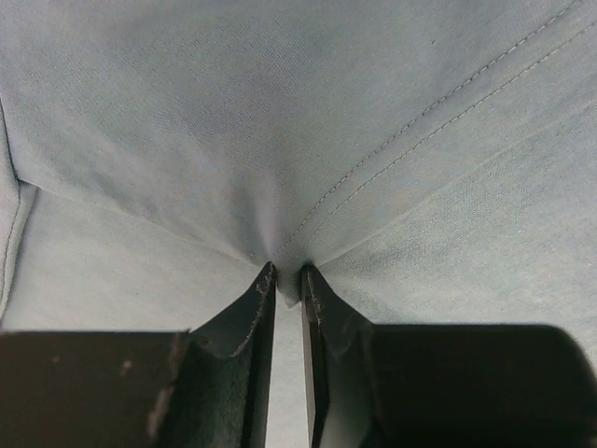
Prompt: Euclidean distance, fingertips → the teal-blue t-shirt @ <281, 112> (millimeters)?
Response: 65

